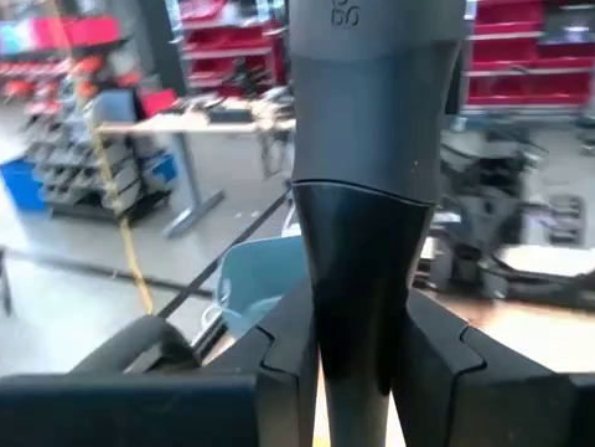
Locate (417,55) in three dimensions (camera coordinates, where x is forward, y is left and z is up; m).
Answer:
(0.061, -0.018, 0.026)

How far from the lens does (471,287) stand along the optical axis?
26.34 inches

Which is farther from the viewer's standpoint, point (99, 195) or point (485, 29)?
point (485, 29)

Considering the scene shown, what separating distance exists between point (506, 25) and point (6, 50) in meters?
3.880

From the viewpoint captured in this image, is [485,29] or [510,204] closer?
[510,204]

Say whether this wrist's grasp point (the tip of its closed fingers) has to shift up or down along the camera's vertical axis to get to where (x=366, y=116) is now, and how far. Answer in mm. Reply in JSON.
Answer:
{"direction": "up", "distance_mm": 37}

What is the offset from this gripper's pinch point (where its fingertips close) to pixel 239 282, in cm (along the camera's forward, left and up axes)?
(54.7, 10.7, -7.6)

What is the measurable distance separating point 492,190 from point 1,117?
17.784 feet

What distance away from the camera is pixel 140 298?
224.7 cm

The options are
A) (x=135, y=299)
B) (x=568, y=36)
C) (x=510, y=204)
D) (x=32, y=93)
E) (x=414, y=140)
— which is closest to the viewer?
(x=414, y=140)

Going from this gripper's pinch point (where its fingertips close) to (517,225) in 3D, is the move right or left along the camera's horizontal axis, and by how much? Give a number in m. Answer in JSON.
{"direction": "right", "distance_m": 0.246}

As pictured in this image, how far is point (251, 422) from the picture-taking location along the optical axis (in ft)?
0.120

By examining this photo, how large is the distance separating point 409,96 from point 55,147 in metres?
3.375

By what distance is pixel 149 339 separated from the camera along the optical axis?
0.324 meters

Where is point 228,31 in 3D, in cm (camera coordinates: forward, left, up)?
(447.7, 75.5, 212.0)

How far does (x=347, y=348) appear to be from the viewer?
0.274ft

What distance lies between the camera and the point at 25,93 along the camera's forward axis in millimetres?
2869

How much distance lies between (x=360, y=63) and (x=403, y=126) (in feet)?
0.039

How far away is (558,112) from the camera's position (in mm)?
3534

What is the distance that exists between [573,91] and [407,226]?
4.296 meters

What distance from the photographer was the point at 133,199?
9.749 feet

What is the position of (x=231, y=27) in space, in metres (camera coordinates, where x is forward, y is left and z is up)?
(4.463, 0.726, 2.155)

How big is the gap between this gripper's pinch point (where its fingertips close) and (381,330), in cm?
2.8

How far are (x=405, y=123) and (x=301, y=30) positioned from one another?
0.023 metres

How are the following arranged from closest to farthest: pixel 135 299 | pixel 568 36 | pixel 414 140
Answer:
pixel 414 140 → pixel 135 299 → pixel 568 36

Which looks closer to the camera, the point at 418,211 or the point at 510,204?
the point at 418,211

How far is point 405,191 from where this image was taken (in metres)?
0.068
